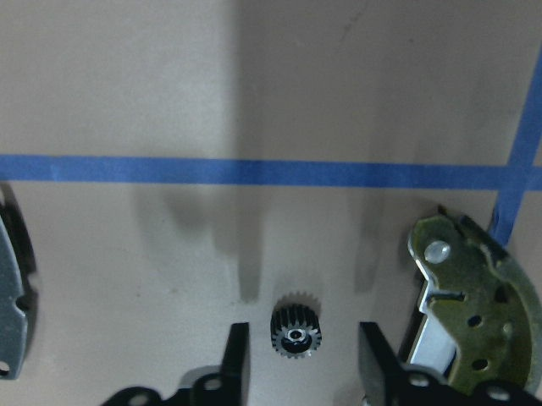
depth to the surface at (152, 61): 13 cm
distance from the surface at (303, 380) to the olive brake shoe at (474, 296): 9 cm
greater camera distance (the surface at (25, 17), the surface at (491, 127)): the surface at (491, 127)
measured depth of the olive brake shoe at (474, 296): 15 cm
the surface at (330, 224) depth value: 15 cm
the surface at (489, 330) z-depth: 16 cm
